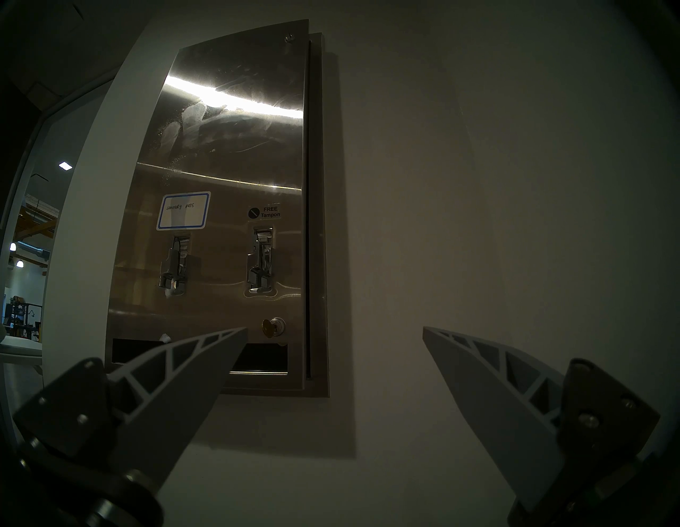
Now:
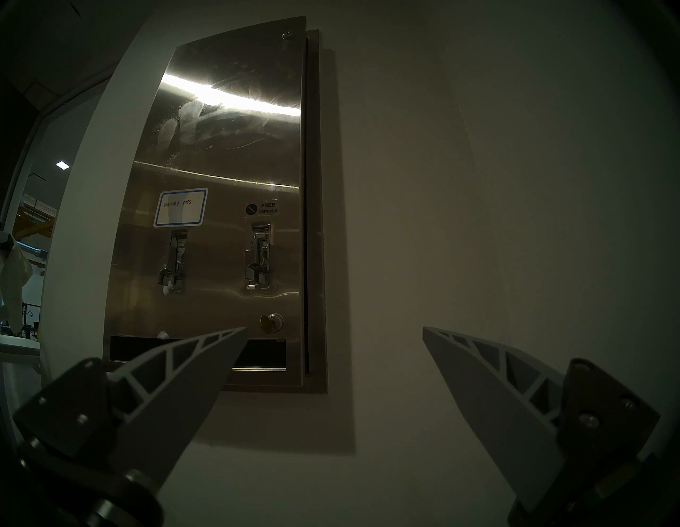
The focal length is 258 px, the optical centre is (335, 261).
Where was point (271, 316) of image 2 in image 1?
[273, 320]
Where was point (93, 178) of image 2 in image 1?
[95, 180]
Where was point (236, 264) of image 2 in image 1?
[238, 268]
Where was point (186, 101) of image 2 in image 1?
[189, 104]
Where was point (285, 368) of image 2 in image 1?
[287, 372]
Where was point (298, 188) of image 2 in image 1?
[300, 190]
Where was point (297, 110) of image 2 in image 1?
[299, 112]
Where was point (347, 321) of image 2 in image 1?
[349, 325]
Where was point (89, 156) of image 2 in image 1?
[92, 157]
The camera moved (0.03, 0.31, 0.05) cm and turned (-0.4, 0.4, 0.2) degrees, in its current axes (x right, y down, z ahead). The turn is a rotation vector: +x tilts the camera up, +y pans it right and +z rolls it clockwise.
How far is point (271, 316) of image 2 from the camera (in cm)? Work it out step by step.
Same point in image 1: (273, 320)
Lens distortion: small
Without the rotation = (273, 320) rotated by (0.4, -0.4, -0.2) degrees = (271, 318)
Parallax in y = 318 - 316 = 2 px, too small to triangulate
Estimated depth ≈ 30.6 cm
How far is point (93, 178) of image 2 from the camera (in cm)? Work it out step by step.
Same point in image 1: (95, 180)
Lens distortion: too large to triangulate
Estimated depth ≈ 47.0 cm
